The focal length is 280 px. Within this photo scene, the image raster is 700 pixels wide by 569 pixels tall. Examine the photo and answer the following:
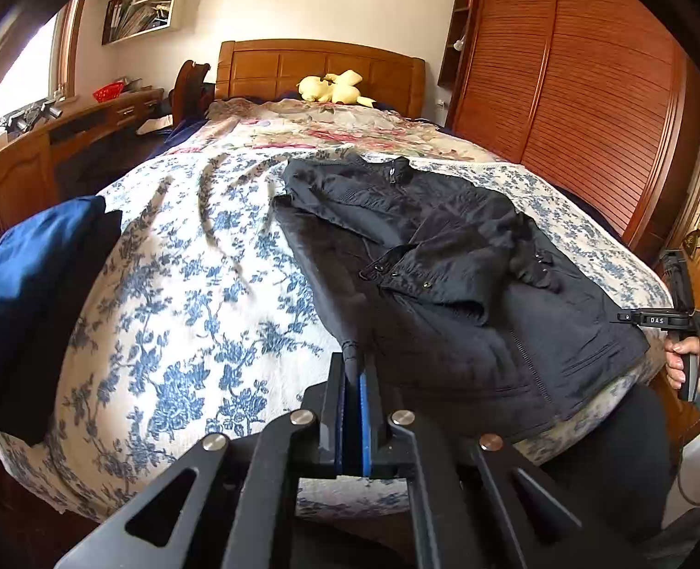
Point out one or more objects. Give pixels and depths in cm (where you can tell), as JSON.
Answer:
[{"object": "slatted wardrobe", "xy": [586, 97]}, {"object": "wooden desk", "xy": [57, 143]}, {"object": "wooden headboard", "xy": [319, 69], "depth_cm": 146.6}, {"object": "blue floral bedspread", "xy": [172, 304], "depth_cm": 24.8}, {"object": "yellow plush toy", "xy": [333, 88], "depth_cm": 144.0}, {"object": "black jacket", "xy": [448, 277], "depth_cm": 29.3}]

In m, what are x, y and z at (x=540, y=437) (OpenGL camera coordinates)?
(0.176, -0.141, -0.189)

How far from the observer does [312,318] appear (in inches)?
10.41

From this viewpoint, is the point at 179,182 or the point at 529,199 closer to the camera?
the point at 179,182

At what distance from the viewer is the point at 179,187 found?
479 millimetres

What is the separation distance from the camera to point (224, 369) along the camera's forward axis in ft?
0.64

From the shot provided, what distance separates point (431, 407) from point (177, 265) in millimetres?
324

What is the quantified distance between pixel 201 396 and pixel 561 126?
139.8 centimetres

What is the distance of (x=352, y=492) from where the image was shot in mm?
155

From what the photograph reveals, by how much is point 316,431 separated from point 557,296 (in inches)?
15.76

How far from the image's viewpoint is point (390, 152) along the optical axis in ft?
2.91

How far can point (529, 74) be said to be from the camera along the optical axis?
876 millimetres

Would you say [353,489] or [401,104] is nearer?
[353,489]

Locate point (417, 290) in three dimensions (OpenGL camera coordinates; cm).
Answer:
(6.9, -0.6, -28.6)

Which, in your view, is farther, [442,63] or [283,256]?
[442,63]

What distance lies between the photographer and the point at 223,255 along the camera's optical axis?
334 millimetres

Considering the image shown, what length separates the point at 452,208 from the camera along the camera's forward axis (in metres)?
0.49

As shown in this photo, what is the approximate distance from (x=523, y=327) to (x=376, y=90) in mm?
1934
